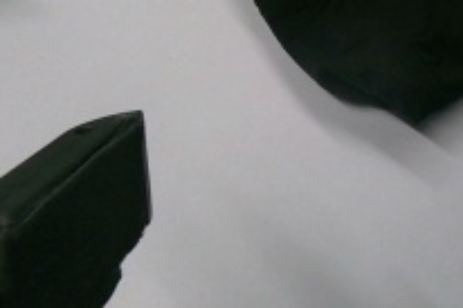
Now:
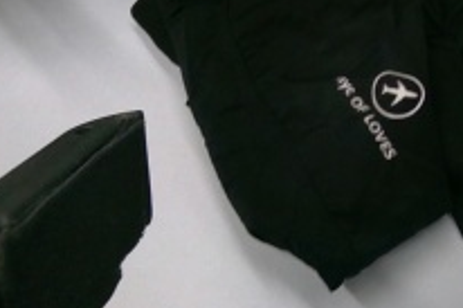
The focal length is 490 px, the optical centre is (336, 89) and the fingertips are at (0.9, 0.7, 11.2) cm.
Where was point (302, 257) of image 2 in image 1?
[380, 91]
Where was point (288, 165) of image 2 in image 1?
[359, 6]
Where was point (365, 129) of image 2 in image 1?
out of view
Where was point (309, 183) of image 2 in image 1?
[383, 19]
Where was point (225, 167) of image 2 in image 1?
[286, 24]
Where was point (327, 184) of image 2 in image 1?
[404, 17]
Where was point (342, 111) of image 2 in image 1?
out of view
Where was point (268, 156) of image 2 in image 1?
[335, 2]
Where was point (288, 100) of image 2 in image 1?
out of view
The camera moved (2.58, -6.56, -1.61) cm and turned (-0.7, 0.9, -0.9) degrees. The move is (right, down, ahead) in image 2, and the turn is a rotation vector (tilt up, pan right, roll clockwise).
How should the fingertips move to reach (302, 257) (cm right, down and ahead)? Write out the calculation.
Same point in image 1: (380, 91)
Lens distortion: small
With the camera's turn undone = (380, 91) rotated by (0.7, -0.9, 0.9) degrees = (372, 86)
Disparity in y = 86 - 257 = -171 px
Pixels from centre = 86 - 89 = -3 px
Depth = (focal length × move down - pixels from centre × move ahead) / disparity = (490 × (-6.56) - (-3) × (-1.61)) / (-171) = (-3214.4 - 4.83) / (-171) = -3219.23 / (-171) = 18.8 cm
Right of the camera = (x - centre x) × depth / focal length = (302 - 336) × 18.8 / 490 = -1.3 cm
Down from the camera = (y - centre y) × depth / focal length = (257 - 89) × 18.8 / 490 = 6.4 cm
From the fingertips = (right, down, depth) - fingertips = (-1.3, 6.4, 18.8) - (0.9, 0.7, 11.2) = (-2.2, 5.7, 7.6) cm
Would closing now pinch that exact spot? no
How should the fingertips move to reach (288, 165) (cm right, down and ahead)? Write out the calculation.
Same point in image 1: (359, 6)
Lens distortion: small
With the camera's turn undone = (359, 6) rotated by (0.7, -0.9, 0.9) degrees = (353, 0)
Disparity in y = 0 - 165 = -165 px
Pixels from centre = 0 - 89 = -89 px
Depth = (focal length × move down - pixels from centre × move ahead) / disparity = (490 × (-6.56) - (-89) × (-1.61)) / (-165) = (-3214.4 - 143.29) / (-165) = -3357.69 / (-165) = 20.3 cm
Right of the camera = (x - centre x) × depth / focal length = (288 - 336) × 20.3 / 490 = -2.0 cm
Down from the camera = (y - centre y) × depth / focal length = (165 - 89) × 20.3 / 490 = 3.1 cm
From the fingertips = (right, down, depth) - fingertips = (-2.0, 3.1, 20.3) - (0.9, 0.7, 11.2) = (-2.9, 2.4, 9.1) cm
Would closing now pinch that exact spot? no
